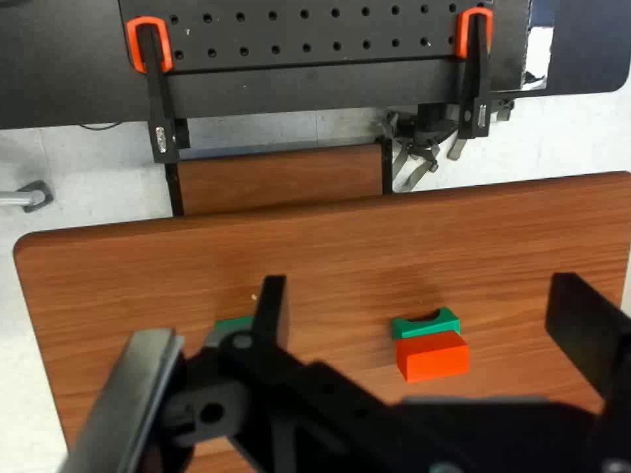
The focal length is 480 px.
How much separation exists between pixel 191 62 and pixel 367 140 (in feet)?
2.68

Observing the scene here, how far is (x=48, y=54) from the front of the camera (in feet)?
1.24

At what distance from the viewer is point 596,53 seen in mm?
435

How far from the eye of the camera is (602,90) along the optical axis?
448mm

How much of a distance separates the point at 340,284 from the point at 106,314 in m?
0.21

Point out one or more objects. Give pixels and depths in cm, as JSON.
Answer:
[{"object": "wooden table", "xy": [326, 256], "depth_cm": 45.8}]

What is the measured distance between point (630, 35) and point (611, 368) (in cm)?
43.8

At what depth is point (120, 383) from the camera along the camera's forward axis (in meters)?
0.10

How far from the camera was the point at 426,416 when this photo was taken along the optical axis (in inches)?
3.51

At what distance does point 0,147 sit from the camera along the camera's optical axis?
1.05 m

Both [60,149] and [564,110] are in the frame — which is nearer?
[60,149]

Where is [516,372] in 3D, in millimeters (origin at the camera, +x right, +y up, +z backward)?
(230, -157, -541)

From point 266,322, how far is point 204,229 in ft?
1.03

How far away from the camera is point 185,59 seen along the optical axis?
15.20 inches

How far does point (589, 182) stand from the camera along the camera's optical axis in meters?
0.48

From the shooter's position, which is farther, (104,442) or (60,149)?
(60,149)

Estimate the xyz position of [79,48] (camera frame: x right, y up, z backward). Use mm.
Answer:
(-180, 144, -379)

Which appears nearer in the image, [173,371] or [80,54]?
[173,371]
